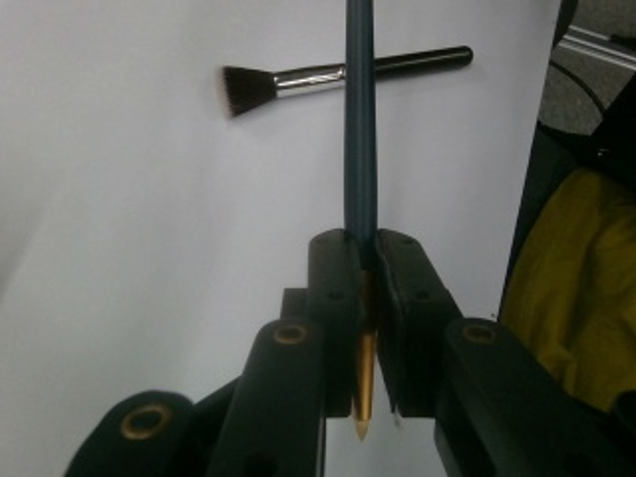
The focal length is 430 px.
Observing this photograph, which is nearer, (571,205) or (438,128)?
(438,128)

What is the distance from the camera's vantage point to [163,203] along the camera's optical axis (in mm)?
215

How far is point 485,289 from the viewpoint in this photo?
218 millimetres

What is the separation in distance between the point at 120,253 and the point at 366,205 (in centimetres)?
14.8

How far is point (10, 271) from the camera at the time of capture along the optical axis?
0.197 metres

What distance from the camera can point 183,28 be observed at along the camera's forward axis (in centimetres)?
24.7

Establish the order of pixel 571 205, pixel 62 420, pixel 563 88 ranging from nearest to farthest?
1. pixel 62 420
2. pixel 571 205
3. pixel 563 88

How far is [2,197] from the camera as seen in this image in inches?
8.15

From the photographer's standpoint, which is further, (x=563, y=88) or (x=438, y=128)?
(x=563, y=88)

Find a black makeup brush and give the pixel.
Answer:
[336, 78]

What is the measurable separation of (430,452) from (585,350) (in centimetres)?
14.7

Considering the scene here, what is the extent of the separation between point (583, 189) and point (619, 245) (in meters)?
0.048

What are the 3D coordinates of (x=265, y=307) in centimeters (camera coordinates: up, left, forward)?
(-3.3, 2.5, 20.5)

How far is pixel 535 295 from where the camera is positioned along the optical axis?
0.946 ft

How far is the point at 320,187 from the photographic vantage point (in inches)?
8.93

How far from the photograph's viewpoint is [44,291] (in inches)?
7.73

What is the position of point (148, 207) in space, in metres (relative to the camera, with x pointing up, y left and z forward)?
(0.015, 0.084, 0.213)

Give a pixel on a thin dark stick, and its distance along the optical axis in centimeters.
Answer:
[360, 120], 10.0 centimeters

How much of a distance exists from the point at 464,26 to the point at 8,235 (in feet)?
0.919
